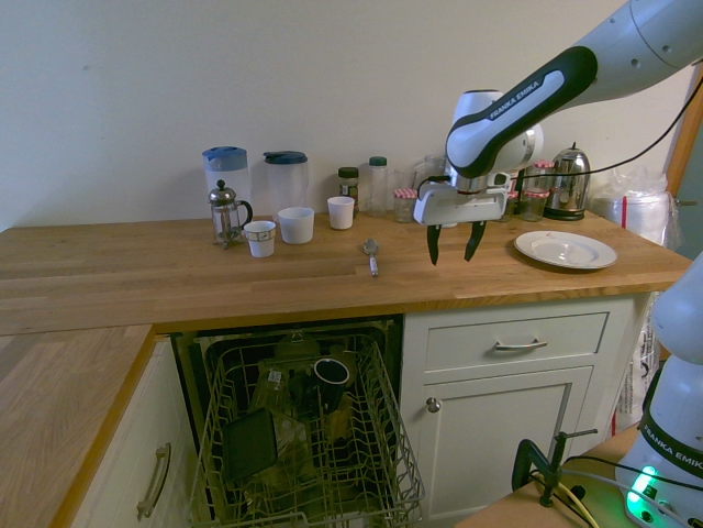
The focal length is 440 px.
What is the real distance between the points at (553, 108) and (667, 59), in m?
0.131
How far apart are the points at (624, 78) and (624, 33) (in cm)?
5.3
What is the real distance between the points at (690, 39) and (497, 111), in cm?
23.1
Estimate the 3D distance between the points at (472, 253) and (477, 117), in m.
0.350
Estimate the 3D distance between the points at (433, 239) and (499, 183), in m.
0.169
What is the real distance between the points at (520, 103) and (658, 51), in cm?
16.5
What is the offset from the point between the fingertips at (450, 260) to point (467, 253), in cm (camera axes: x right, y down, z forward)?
3.8, -1.5, 0.8
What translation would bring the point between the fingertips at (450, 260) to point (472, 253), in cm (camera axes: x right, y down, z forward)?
4.7, -1.4, -0.3
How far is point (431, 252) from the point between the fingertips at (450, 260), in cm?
5.6
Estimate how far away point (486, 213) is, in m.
0.915
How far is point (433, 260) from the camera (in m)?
0.939
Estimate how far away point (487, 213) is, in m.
0.916
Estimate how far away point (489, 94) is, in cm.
77.6
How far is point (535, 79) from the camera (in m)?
0.607
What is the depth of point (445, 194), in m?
0.863
